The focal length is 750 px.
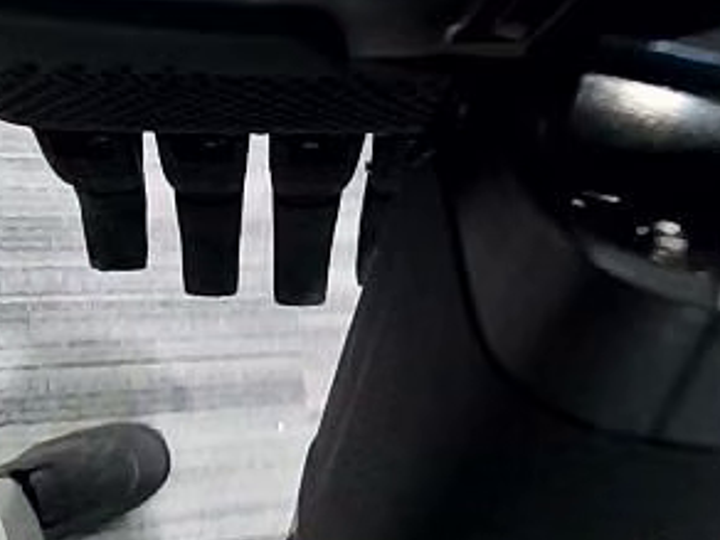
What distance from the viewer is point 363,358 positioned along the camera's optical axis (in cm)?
6.8

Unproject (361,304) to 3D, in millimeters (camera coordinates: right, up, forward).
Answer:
(0, -3, 70)

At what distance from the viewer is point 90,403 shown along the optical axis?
0.500m

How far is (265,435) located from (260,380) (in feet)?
0.130

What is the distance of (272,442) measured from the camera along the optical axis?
0.551m

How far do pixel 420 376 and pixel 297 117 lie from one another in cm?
3.0

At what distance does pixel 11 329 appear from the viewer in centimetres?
48.6

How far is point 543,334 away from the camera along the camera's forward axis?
53 millimetres

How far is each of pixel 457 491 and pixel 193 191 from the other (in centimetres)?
9.1

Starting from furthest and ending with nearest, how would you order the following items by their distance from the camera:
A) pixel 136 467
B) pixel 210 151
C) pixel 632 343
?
pixel 136 467
pixel 210 151
pixel 632 343

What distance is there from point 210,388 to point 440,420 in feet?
1.624

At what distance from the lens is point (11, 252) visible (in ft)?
1.619

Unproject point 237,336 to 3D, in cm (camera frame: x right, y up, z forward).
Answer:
(-9.1, -5.0, 55.1)

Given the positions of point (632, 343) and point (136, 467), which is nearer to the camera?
point (632, 343)

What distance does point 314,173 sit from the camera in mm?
118

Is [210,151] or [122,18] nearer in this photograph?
[122,18]

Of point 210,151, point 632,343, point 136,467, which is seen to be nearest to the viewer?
point 632,343

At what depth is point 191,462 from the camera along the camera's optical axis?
0.523 m

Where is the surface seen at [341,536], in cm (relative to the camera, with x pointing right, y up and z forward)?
(-0.2, -2.6, 7.3)

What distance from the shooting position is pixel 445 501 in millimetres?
63

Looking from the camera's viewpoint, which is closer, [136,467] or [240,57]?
[240,57]

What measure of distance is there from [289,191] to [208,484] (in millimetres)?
445
